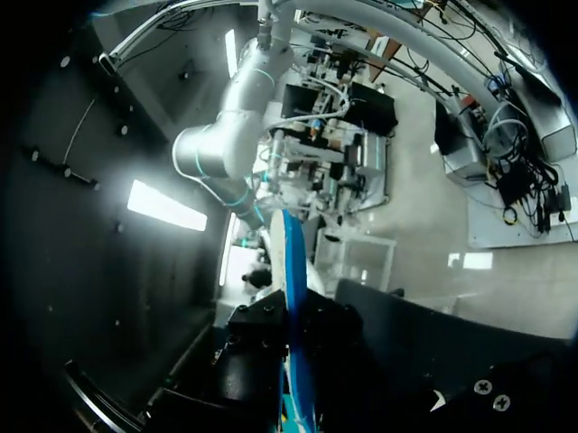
Query: Can you measure pixel (207, 198) to pixel (348, 217), in m? Answer in JSON.
Result: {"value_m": 3.14}
Query: Can you measure pixel (425, 240) to pixel (376, 240), in m? Answer in JSON.
Result: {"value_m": 0.44}
Query: Can you measure pixel (211, 206) to pixel (356, 225), in m? Answer in JSON.
Result: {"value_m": 3.53}
Query: Can you tell me which is farther away, pixel (376, 240) or pixel (425, 240)? Answer in JSON.
Result: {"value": "pixel (376, 240)"}
Query: Now determine: pixel (295, 184) or pixel (348, 217), which is farther from the camera? Answer in JSON.
Result: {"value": "pixel (295, 184)"}
Query: Checking: how far is pixel (356, 225) from my camera right now, in m? Answer in JSON.
Result: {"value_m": 2.33}
Query: Tell me how far into the scene pixel (211, 206) sits, measured from the camera. Measure in m. Answer in JSON.
Result: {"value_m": 4.41}
Query: Where along the depth axis is pixel (207, 198), counting from the camera, in m? Answer in JSON.
Result: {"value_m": 4.06}
